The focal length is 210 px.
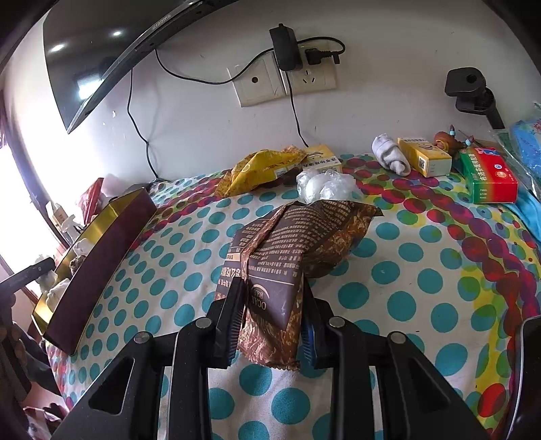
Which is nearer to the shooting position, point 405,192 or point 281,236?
point 281,236

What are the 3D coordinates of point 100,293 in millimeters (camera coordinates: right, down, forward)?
(-257, 97, 228)

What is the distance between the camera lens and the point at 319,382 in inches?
4.06

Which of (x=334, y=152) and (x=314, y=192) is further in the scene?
(x=334, y=152)

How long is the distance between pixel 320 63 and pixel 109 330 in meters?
0.467

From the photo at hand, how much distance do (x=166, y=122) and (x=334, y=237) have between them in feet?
1.486

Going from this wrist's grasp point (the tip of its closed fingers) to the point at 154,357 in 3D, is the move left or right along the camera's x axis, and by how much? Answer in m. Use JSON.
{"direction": "left", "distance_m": 0.045}

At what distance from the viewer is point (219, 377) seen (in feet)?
0.391

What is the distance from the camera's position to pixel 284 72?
260 millimetres

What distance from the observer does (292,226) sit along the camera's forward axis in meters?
0.112

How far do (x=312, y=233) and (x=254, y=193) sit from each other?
0.715ft

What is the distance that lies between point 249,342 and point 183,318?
0.106 meters

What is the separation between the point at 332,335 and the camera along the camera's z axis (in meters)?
0.070

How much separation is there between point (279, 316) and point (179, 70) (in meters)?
0.443

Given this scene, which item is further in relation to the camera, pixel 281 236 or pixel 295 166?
pixel 295 166

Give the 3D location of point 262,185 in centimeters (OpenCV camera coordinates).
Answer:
(-1.1, -6.8, 31.9)

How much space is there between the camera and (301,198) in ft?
0.806

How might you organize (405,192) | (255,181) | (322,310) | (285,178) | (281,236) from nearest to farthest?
(322,310)
(281,236)
(405,192)
(255,181)
(285,178)

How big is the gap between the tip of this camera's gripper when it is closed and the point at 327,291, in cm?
5.3

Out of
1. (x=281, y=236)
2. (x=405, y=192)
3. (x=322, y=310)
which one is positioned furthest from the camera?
(x=405, y=192)

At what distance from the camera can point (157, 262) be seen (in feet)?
0.821

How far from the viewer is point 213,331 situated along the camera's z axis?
7.2 cm

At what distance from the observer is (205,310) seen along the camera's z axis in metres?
0.173

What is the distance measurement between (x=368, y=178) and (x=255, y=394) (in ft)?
0.896

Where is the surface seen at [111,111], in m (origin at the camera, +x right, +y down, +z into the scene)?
(-0.440, -0.327, 0.380)

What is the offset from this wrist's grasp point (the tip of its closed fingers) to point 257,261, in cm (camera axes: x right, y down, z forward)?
(-0.8, -1.9, -1.8)

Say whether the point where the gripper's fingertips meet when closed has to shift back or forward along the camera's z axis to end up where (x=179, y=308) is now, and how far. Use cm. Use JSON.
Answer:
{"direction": "forward", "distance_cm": 5.3}
